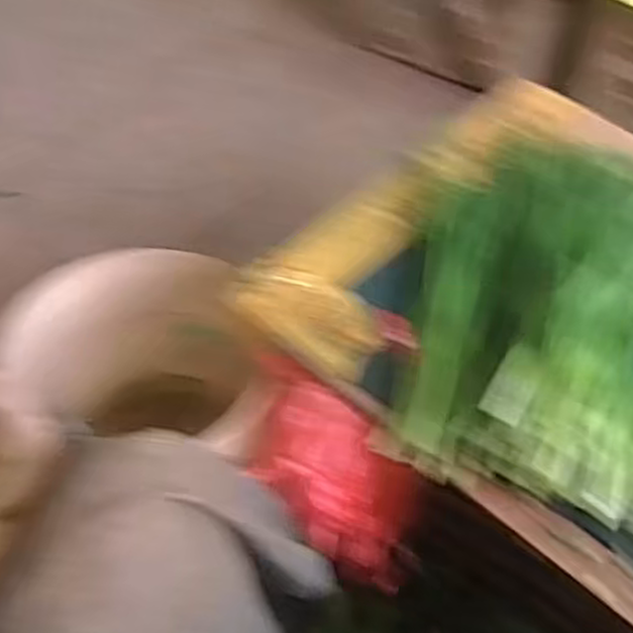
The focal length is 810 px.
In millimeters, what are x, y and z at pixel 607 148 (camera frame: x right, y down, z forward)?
(335, -193, 915)

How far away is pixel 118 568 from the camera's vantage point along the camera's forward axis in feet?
1.564

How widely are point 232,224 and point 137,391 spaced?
48.4cm

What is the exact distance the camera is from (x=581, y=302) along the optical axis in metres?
0.667

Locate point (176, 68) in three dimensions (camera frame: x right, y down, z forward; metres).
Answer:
(-0.277, -0.492, 1.611)

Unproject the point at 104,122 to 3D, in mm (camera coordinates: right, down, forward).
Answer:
(-378, -346, 1462)

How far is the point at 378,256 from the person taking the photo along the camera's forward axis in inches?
30.23

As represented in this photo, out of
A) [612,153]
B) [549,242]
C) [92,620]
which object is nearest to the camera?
[92,620]

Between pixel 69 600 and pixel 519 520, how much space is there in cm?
33.3

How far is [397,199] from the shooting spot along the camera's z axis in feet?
2.752

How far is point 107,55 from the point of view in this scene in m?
1.600

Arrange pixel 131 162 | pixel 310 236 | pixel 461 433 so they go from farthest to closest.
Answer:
pixel 131 162, pixel 310 236, pixel 461 433

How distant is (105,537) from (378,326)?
314 millimetres

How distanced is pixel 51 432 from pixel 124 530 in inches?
5.49

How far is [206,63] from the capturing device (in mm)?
1637

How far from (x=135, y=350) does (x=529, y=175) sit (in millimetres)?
461

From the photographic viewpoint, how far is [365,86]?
1.579m

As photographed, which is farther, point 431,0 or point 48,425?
point 431,0

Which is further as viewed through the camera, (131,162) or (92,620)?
(131,162)

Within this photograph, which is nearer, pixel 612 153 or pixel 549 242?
pixel 549 242

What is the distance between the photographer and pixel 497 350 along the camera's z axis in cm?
65.7

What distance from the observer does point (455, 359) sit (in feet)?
2.215

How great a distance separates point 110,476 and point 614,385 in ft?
1.279
